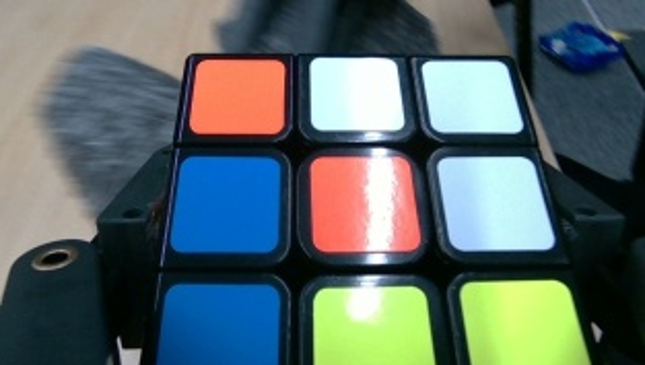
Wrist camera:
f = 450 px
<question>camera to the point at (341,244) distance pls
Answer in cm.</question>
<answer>Roughly 7.3 centimetres.</answer>
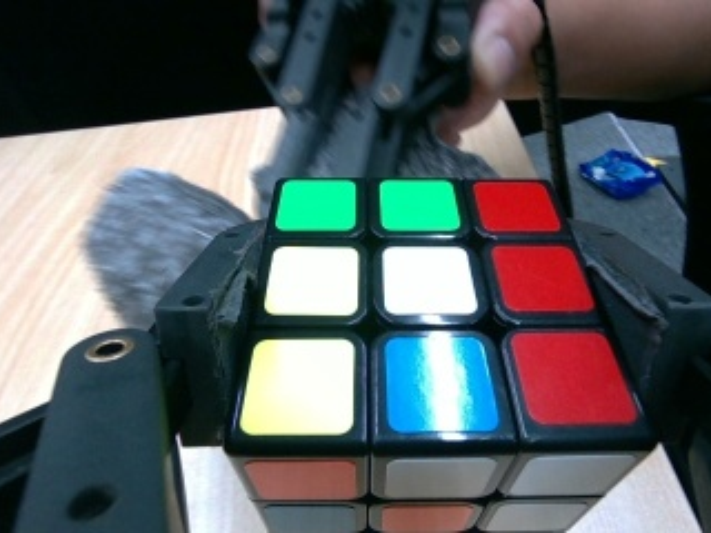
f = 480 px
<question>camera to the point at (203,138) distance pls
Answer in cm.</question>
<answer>Roughly 45.4 centimetres.</answer>
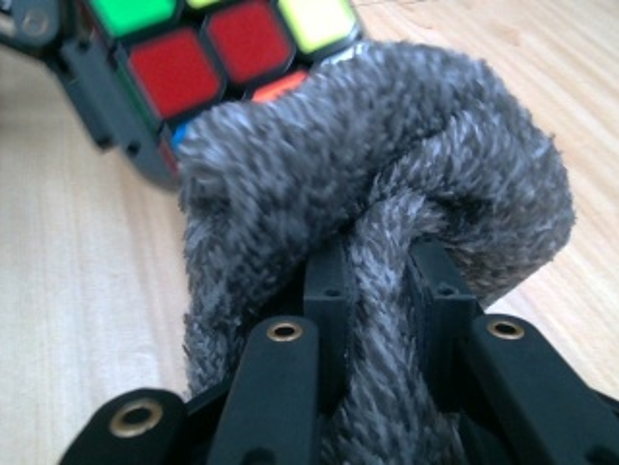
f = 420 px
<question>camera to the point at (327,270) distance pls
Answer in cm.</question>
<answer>Roughly 8.2 centimetres.</answer>
